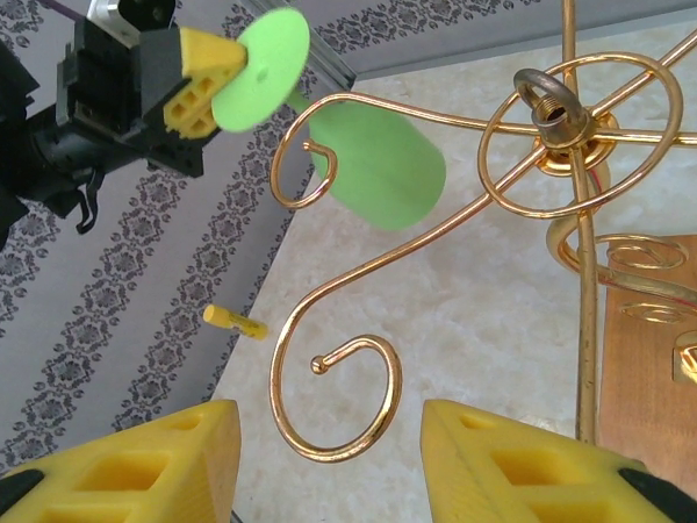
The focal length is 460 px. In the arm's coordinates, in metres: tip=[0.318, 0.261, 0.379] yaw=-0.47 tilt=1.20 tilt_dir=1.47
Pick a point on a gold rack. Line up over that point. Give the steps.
Gold rack: pixel (576, 136)
Going straight down, the gripper lands at: (684, 520)
Gap right in the image ≈ 0.058 m (as if seen from straight overhead; perspective puts the point's pixel left of the landing spot)
Gap up in the image ≈ 0.078 m
Image right, in the arm's axes = (cos(yaw), sin(yaw)) = (cos(-0.47), sin(-0.47)) = (0.892, -0.453)
Image up, in the arm's axes = (-sin(yaw), cos(yaw)) = (0.453, 0.892)
Move = gap right * image right + gap up * image up = 0.058 * (0.892, -0.453) + 0.078 * (0.453, 0.892) = (0.087, 0.043) m
Goal = tip + move = (0.318, 0.261) + (0.087, 0.043) = (0.405, 0.304) m
Distance to move = sqrt(0.087^2 + 0.043^2) = 0.097 m
Lined up before the move (within 0.02 m)? 0.097 >= 0.02, so no
